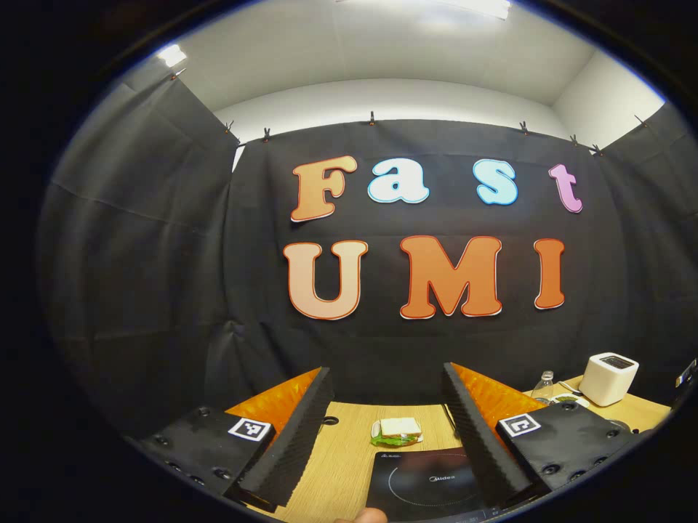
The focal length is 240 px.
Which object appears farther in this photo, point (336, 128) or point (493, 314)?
point (336, 128)

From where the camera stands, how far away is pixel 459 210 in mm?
708

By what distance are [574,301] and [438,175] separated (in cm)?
74.0

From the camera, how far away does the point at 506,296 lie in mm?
624

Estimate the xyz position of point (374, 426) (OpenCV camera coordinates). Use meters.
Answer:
(0.053, 0.543, 0.513)

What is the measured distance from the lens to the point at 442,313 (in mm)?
672

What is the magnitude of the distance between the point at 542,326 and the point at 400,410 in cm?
58.6

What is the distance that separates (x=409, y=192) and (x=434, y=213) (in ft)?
0.417

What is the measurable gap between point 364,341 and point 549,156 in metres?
1.155

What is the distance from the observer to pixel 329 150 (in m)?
0.905

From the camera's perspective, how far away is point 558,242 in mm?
577

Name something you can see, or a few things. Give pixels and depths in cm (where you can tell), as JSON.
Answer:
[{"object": "cooktop", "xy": [422, 483]}, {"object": "sandwich", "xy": [398, 431], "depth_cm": 43.7}]

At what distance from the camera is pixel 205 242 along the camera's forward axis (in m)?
0.720

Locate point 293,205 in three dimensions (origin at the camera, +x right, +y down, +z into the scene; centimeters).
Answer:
(-22.4, -25.1, 87.9)

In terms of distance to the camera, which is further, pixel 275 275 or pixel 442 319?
pixel 275 275

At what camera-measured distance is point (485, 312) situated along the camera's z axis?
63.6 centimetres

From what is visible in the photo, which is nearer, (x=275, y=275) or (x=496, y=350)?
(x=496, y=350)

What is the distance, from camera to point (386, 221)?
76.7 cm
